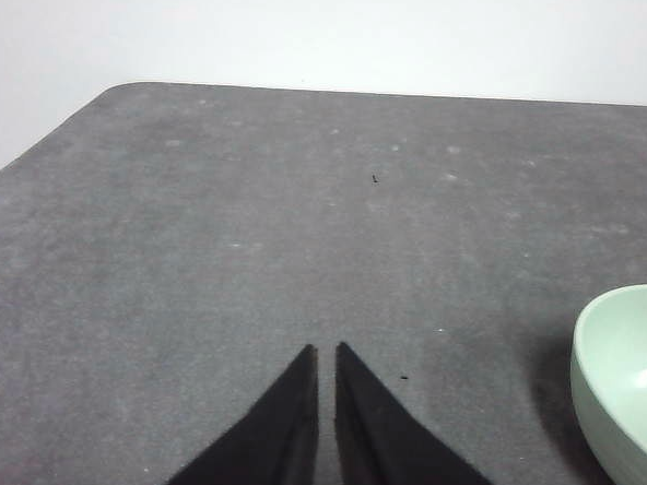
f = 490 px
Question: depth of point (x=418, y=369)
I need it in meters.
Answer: roughly 0.276 m

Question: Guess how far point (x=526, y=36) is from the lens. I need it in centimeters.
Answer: roughly 66.6 cm

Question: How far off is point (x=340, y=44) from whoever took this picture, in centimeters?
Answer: roughly 67.0 cm

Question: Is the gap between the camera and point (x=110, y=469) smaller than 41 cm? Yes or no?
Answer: yes

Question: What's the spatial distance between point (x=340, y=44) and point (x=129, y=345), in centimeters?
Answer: roughly 52.3 cm

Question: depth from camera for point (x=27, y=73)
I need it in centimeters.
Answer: roughly 68.7 cm

